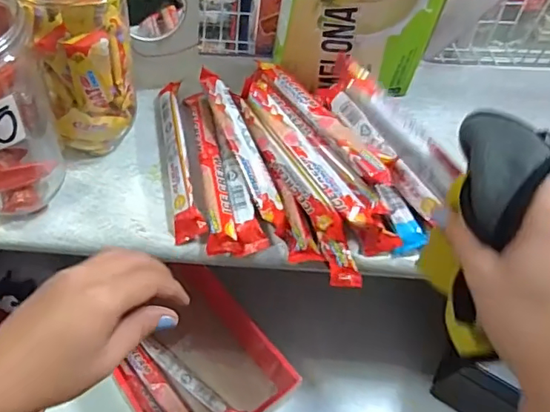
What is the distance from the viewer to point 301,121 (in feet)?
1.60

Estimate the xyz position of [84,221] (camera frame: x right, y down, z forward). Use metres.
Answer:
(-0.172, 0.014, 0.433)

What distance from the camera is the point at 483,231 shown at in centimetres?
31.1

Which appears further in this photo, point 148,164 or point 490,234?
point 148,164

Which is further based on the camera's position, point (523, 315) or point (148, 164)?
point (148, 164)

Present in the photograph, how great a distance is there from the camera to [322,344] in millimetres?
632

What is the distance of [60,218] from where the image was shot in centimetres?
43.1

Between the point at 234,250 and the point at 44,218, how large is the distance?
17.4 centimetres

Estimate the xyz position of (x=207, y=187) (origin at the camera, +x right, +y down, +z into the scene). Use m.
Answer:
(-0.063, -0.017, 0.453)

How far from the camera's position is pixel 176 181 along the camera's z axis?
17.82 inches

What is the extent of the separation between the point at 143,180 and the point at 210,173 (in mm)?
67

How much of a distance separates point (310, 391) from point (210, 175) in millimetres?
270

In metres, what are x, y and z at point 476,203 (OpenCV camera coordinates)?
(0.107, -0.003, 0.307)

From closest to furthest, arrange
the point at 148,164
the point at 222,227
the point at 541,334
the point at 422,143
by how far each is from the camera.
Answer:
1. the point at 541,334
2. the point at 422,143
3. the point at 222,227
4. the point at 148,164

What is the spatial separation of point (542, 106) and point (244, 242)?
1.170 feet

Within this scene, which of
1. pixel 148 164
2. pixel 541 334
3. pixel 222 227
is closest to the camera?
pixel 541 334

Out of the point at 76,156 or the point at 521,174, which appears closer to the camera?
the point at 521,174

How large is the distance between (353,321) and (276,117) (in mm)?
275

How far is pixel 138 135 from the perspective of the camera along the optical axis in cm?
49.7

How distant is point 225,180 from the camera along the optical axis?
0.46 meters

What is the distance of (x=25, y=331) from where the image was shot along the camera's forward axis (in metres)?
0.28

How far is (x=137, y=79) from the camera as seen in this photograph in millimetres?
529

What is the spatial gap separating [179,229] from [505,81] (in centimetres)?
40.3
